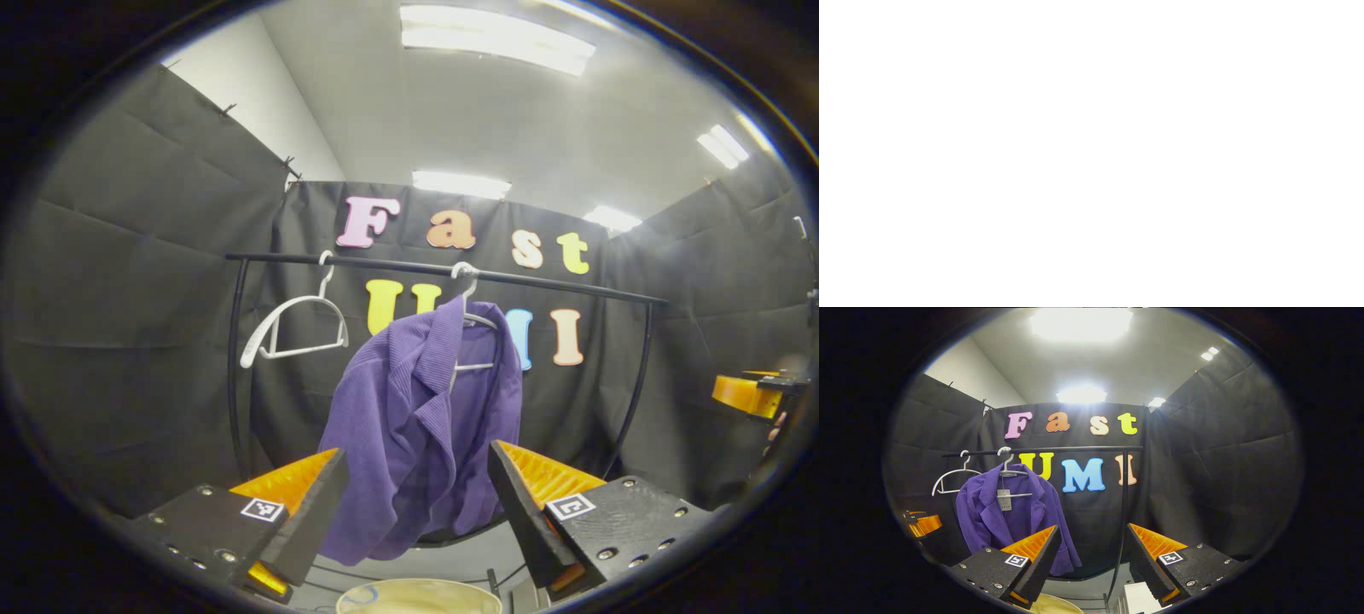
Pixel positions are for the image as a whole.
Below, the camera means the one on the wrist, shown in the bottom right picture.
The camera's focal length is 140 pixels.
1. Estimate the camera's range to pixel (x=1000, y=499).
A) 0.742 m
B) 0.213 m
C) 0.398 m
C) 0.398 m
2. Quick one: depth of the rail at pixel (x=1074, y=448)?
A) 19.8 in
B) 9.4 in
A) 19.8 in
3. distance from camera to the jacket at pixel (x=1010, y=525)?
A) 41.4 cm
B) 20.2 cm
A) 41.4 cm
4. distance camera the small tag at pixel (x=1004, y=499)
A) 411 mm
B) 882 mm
A) 411 mm
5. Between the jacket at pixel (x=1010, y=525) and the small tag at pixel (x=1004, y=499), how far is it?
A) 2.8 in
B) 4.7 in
B) 4.7 in
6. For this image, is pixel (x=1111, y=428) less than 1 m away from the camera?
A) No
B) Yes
A) No
